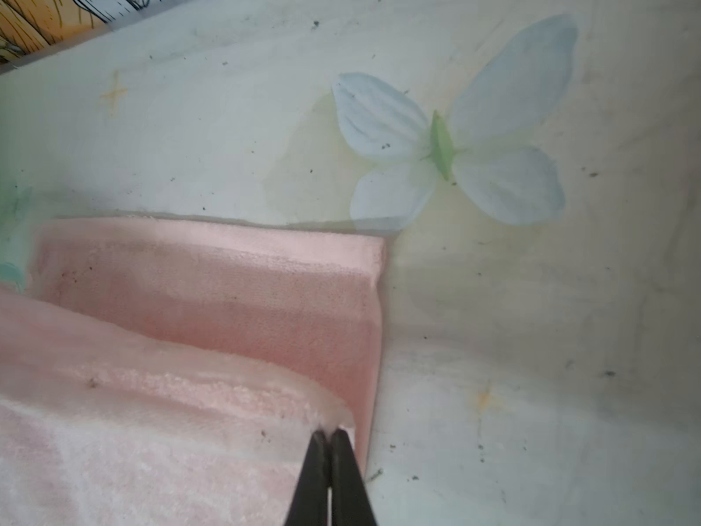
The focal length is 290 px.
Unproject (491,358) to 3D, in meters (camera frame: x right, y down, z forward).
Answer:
(0.058, 0.037, 0.124)

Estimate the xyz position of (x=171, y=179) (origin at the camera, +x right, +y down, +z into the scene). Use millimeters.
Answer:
(-122, -53, 194)

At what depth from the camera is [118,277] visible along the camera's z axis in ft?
0.653

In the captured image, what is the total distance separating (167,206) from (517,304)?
21.0cm

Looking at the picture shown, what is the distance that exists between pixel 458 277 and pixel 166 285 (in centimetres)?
17.6

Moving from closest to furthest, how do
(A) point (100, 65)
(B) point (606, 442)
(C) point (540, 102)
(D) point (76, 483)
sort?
(B) point (606, 442) < (C) point (540, 102) < (D) point (76, 483) < (A) point (100, 65)

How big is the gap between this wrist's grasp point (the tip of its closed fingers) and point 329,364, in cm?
5.4

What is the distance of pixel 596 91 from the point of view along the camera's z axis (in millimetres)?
126

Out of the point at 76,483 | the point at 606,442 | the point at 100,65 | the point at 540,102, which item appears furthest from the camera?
the point at 100,65

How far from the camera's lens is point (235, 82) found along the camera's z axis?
0.185 meters

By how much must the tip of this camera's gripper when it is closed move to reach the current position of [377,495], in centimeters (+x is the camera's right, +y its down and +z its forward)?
(2.0, 4.4, 3.9)

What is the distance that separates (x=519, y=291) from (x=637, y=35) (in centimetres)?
10.0

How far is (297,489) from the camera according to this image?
0.066 m

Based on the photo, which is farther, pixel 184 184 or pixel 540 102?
pixel 184 184

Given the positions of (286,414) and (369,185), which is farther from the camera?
(369,185)

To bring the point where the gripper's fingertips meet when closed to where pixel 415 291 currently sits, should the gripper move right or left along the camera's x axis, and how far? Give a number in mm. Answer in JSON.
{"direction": "right", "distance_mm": 37}

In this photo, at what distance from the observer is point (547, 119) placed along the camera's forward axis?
5.10 inches

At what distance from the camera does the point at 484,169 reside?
134 mm

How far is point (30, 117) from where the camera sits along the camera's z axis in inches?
10.25

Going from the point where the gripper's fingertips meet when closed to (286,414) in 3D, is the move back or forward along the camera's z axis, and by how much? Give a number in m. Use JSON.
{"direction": "forward", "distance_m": 0.020}

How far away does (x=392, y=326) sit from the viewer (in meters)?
0.138

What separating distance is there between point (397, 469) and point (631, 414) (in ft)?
0.292

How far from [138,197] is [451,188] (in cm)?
20.8

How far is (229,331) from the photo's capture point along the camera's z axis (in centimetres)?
16.5

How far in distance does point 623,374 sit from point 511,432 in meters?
0.043

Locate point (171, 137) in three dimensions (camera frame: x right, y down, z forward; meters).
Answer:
(-0.124, -0.081, 0.198)
